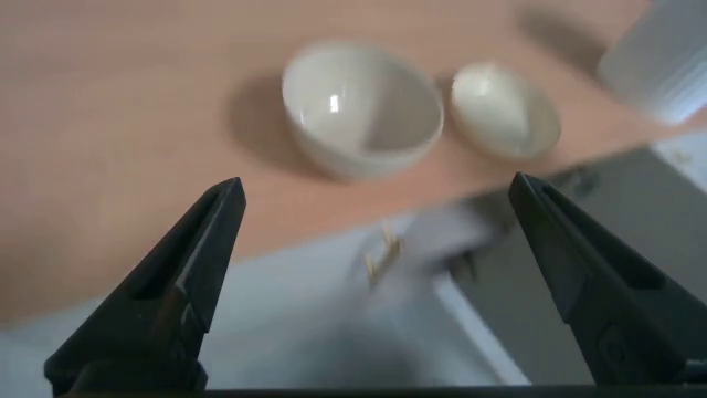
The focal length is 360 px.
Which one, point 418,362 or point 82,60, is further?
point 418,362

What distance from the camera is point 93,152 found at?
27.0 centimetres

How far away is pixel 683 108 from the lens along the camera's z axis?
1.435ft

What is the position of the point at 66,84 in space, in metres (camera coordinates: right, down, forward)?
(-0.244, -0.102, 0.303)

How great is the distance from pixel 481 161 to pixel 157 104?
0.981ft

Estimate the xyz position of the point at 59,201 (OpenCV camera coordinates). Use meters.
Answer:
(-0.200, -0.002, 0.242)

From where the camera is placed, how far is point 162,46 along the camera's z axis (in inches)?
13.97

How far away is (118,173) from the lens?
26.4 centimetres

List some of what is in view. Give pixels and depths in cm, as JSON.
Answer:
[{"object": "bowl", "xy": [362, 108], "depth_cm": 34.0}]

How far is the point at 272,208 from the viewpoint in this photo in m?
0.271

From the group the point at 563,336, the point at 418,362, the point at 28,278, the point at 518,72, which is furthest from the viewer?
the point at 418,362

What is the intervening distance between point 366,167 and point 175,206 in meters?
0.140

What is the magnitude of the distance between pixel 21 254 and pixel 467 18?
566 mm

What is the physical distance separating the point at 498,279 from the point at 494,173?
52.4 cm

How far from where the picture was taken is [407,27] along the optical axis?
0.471 metres

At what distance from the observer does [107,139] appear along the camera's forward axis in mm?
278

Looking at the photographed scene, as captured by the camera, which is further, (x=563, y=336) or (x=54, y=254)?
(x=563, y=336)

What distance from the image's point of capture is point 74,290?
213mm
